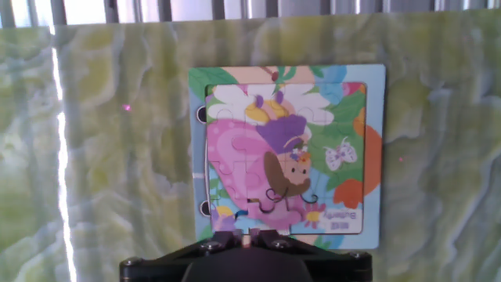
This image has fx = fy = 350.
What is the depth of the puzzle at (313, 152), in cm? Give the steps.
Physical span: about 14.0 cm
Opposite edges: (204, 154), (380, 151)
Apparent span = sqrt((380 - 204)^2 + (154 - 151)^2) = 176 px
Distance = focal length * physical span / apparent span = 350 * 14.0 / 176 = 27.8 cm
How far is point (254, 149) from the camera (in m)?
0.28
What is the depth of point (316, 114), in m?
0.28
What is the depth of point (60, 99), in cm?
28.2
